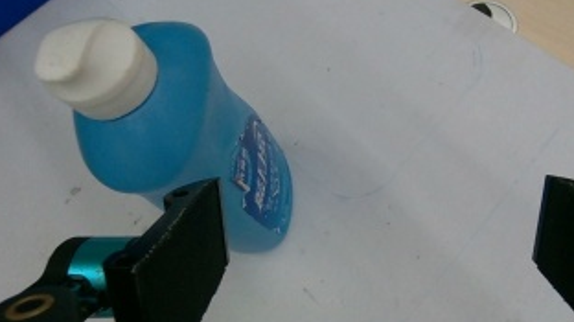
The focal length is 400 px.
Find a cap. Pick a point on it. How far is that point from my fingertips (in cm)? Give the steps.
Where the fingertips would meet: pixel (369, 197), depth ~ 11.2 cm
Cap: pixel (96, 63), depth ~ 12.0 cm
Ahead = object depth - fingertip depth = 12.0 - 11.2 = 0.8 cm
Right of the fingertips ~ -8.2 cm
Down from the fingertips ~ -4.0 cm
Total distance = sqrt(ahead**2 + right**2 + down**2) = sqrt(0.8**2 + (-8.2)**2 + (-4.0)**2) = 9.2 cm
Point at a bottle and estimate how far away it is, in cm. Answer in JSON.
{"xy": [168, 131], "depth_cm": 14.4}
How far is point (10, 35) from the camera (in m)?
0.393
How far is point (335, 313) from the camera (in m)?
0.274
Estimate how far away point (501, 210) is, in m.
0.285
